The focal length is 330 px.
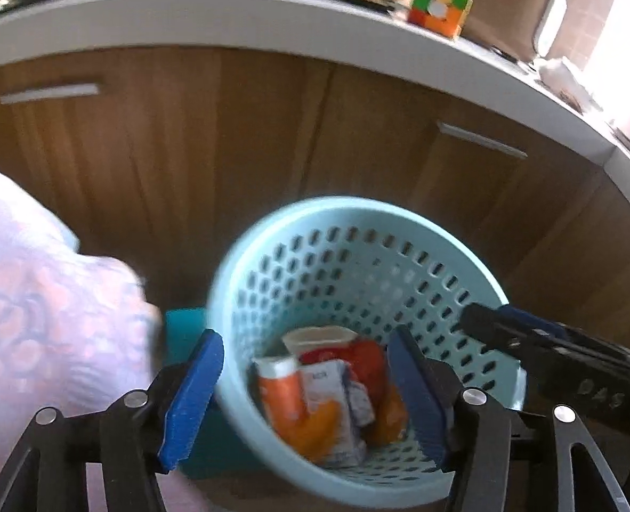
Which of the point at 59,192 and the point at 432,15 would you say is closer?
the point at 432,15

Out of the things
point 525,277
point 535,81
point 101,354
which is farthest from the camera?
point 525,277

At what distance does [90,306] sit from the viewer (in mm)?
152

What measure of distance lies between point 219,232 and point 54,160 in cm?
24.8

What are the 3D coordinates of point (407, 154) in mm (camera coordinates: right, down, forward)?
(107, -117, 357)

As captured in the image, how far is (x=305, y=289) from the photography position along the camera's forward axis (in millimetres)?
378

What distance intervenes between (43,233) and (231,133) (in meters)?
0.212

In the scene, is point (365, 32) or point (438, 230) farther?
point (438, 230)

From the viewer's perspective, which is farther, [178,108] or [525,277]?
[525,277]

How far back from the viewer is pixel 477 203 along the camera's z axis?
16.71 inches

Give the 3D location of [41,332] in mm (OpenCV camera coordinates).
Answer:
(-142, 41, 123)

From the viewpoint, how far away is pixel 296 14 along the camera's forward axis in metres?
0.215

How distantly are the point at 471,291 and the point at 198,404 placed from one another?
29.5cm

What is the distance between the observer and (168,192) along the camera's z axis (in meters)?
0.365

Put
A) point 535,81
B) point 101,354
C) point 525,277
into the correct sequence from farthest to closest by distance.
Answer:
point 525,277
point 535,81
point 101,354

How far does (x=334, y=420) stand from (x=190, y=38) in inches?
16.02

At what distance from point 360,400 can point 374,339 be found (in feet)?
0.309

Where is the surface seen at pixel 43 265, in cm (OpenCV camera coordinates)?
(-16.0, 0.6, 14.5)

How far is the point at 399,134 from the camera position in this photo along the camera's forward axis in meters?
0.334

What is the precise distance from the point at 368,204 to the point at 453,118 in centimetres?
14.3

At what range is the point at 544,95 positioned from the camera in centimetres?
27.4

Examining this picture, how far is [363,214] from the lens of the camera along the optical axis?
1.048 ft

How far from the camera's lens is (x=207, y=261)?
0.469m
